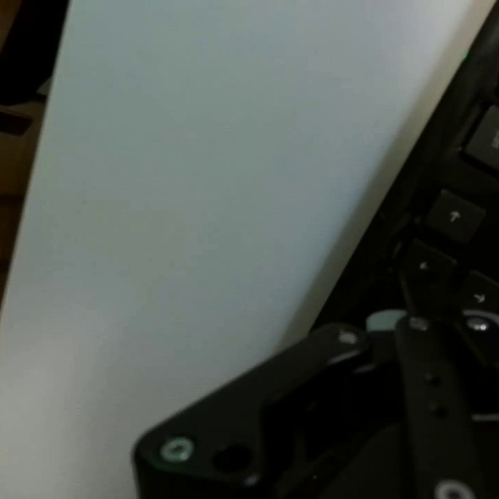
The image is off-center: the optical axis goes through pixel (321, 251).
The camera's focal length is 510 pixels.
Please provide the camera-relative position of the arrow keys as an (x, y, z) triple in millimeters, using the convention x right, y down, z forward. (44, -12, 170)
